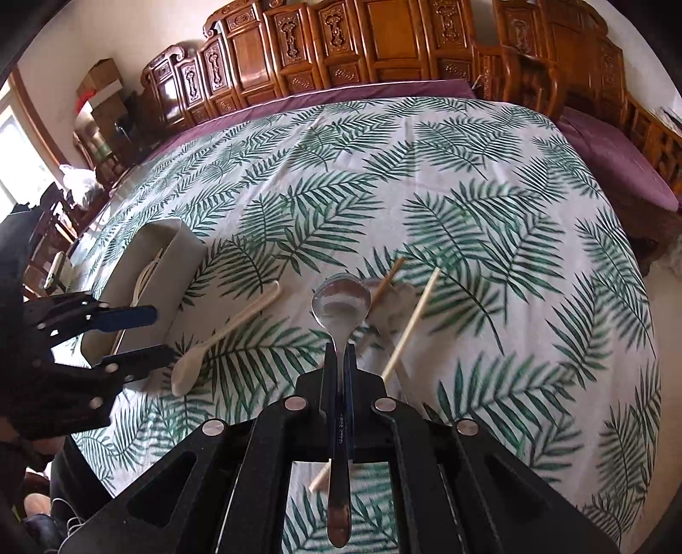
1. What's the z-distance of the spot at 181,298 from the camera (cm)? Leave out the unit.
27
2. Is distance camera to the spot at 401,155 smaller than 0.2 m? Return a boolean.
False
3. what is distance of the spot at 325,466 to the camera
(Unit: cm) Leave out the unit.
15
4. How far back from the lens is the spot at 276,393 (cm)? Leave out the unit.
19
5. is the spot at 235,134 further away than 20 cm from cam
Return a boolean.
True
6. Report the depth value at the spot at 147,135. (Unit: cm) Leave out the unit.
127
